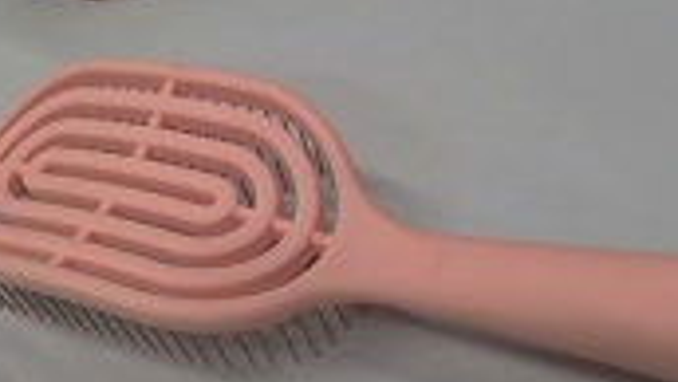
Which lies at a shorter distance from the camera: the point at (368,112) or the point at (502,376)?
1) the point at (502,376)
2) the point at (368,112)
1)
In terms of distance to the camera, which is greater: the point at (183,214) or the point at (384,5)?
1) the point at (384,5)
2) the point at (183,214)
1)
What's the distance to the point at (120,116) from the camera position?
1) 5cm
2) 22cm
3) 10cm
4) 49cm
2)
How far are the point at (514,72) and the point at (368,112) from each other?
1) 2cm
2) 1cm
3) 3cm
4) 5cm
4)
For this image, is the point at (514,72) less than 50cm away from the camera?
1) No
2) Yes
2)
Distance of the point at (447,360) from the lens?
1) 20cm
2) 12cm
1)
What's the length of the vector from the point at (384,5) to the point at (502,376)?
1) 28cm
2) 9cm
3) 5cm
4) 16cm
4)
